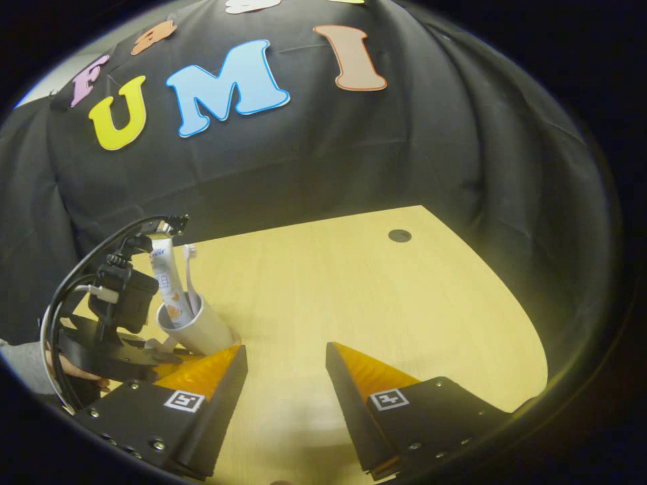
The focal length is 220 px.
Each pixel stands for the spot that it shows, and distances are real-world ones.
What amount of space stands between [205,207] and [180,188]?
11.4cm

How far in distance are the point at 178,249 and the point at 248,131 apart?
0.451 metres

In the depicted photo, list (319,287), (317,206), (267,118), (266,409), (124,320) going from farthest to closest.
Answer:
(317,206) → (267,118) → (319,287) → (266,409) → (124,320)

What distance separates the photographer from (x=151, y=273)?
17.64 inches

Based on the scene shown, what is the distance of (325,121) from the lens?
47.5cm

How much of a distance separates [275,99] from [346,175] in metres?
0.303

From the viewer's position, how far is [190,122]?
0.452m

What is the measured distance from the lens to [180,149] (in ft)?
1.625

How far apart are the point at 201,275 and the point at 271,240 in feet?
0.662

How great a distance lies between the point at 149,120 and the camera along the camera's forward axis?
0.417 meters

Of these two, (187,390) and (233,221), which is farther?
(233,221)

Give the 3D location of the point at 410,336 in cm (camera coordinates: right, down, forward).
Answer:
(12.6, 14.4, 25.9)

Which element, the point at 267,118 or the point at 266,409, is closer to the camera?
the point at 266,409

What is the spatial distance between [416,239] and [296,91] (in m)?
0.497

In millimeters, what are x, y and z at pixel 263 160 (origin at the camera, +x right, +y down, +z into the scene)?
(-153, -253, 532)

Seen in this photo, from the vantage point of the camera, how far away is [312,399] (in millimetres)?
193

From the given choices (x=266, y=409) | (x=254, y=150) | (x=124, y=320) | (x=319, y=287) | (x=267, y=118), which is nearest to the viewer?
(x=124, y=320)

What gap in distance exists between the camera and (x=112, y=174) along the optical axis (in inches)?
18.43

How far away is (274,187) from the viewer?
578 mm

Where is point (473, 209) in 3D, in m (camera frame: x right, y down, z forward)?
(0.545, -0.134, 0.635)

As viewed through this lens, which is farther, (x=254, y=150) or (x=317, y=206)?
(x=317, y=206)

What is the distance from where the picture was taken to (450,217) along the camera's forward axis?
653mm

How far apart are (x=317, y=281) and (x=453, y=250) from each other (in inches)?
11.87
